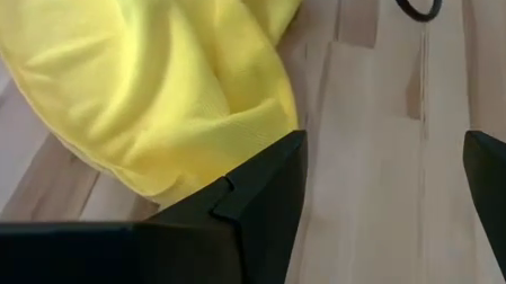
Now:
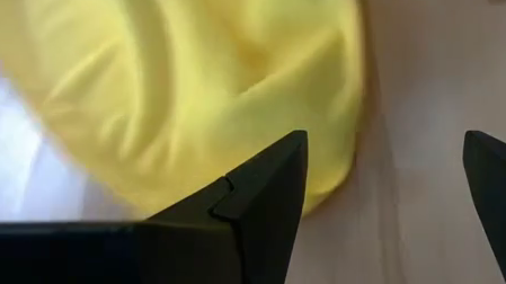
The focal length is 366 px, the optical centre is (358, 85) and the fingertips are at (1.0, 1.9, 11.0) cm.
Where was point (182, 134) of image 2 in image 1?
[154, 135]
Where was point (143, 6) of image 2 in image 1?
[158, 26]
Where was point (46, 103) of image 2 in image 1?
[22, 67]
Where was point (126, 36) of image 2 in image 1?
[131, 42]
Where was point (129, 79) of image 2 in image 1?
[113, 74]
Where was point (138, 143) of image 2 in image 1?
[107, 131]
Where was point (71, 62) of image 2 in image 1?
[58, 39]
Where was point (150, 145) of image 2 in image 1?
[117, 136]
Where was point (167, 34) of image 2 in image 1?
[168, 54]
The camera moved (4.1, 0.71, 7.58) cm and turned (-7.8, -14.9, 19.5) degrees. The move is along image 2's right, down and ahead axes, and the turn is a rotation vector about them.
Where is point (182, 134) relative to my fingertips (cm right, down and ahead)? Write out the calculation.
Match in image 1: (154, 135)
Lens distortion: small
With the camera's turn undone = (154, 135) rotated by (7.8, 14.9, -19.5) degrees = (283, 126)
Parallax in x = 283 − 182 = 101 px
Pixels from centre = 283 − 358 = -75 px
Depth = (focal length × move right − pixels from centre × move ahead) / parallax = (366 × 4.1 − (-75) × 7.58) / 101 = (1500.6 − (-568.5)) / 101 = 2069.1 / 101 = 20.5 cm
Right of the camera ≈ -10.0 cm
Down from the camera ≈ 2.8 cm
Offset = (right, down, depth) − fingertips = (-10.0, 2.8, 20.5) − (1.0, 1.9, 11.0) = (-11.0, 0.9, 9.5) cm
Between the fingers? no
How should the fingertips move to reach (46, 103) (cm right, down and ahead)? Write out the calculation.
Match in image 1: (22, 67)
Lens distortion: small
With the camera's turn undone = (22, 67) rotated by (7.8, 14.9, -19.5) degrees = (169, 105)
Parallax in x = 169 − 46 = 123 px
Pixels from centre = 169 − 358 = -189 px
Depth = (focal length × move right − pixels from centre × move ahead) / parallax = (366 × 4.1 − (-189) × 7.58) / 123 = (1500.6 − (-1432.62)) / 123 = 2933.22 / 123 = 23.8 cm
Right of the camera ≈ -20.6 cm
Down from the camera ≈ 1.2 cm
Offset = (right, down, depth) − fingertips = (-20.6, 1.2, 23.8) − (1.0, 1.9, 11.0) = (-21.6, -0.7, 12.8) cm
Between the fingers? no
